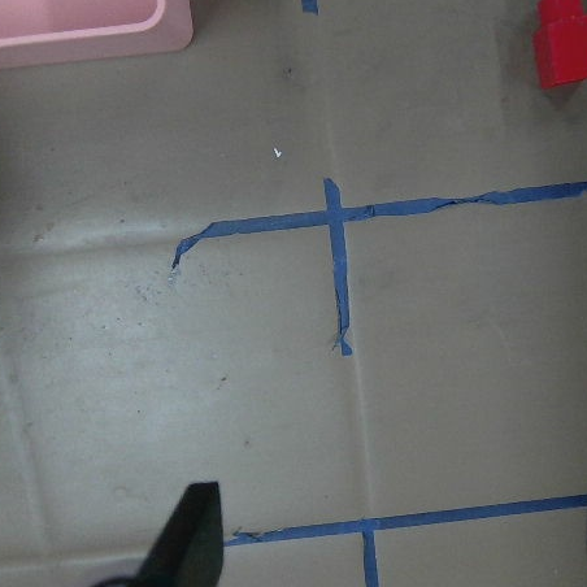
TCP lateral offset to the red block near x=566, y=40 - Right 11.7 cm
Vertical direction from the gripper axis to the red block near x=566, y=40 in wrist view - Up
remaining stroke from the jaw tips to the red block near x=566, y=40 - 23.5 cm
